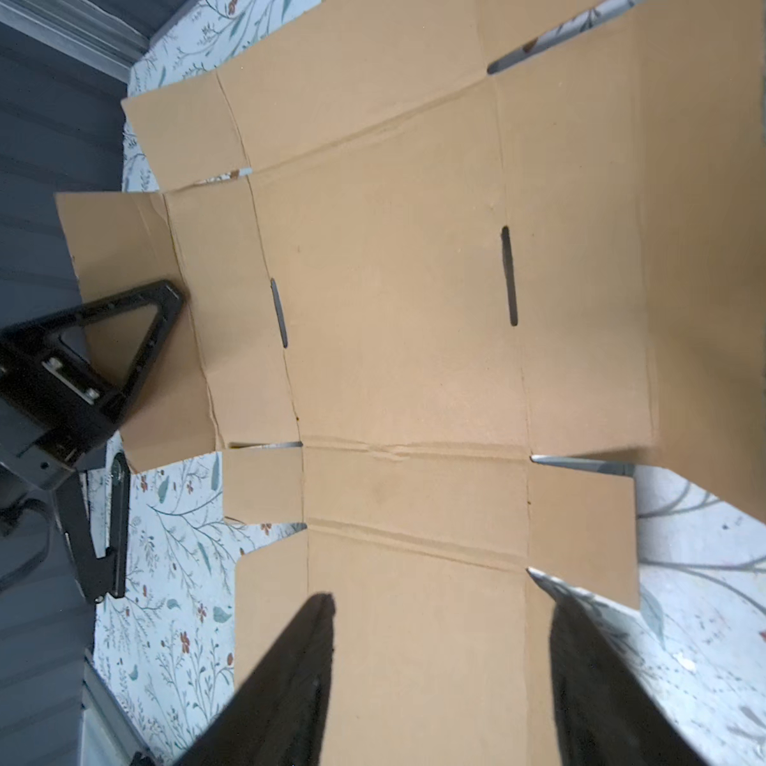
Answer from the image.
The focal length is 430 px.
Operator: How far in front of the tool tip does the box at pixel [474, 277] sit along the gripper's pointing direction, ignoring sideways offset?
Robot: About 13.6 cm along the axis.
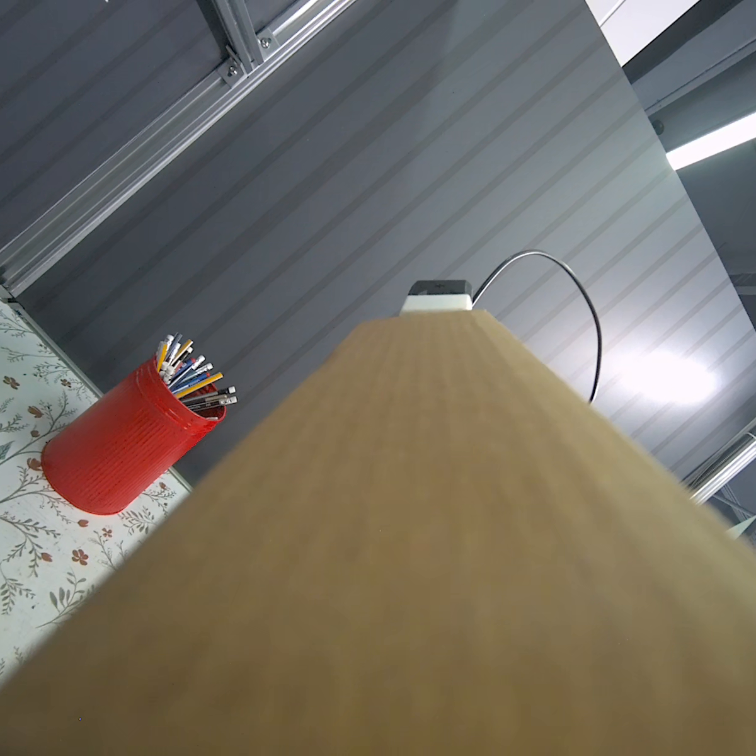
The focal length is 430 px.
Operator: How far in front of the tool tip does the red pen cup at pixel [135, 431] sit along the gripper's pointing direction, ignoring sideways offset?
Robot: About 31.1 cm along the axis.
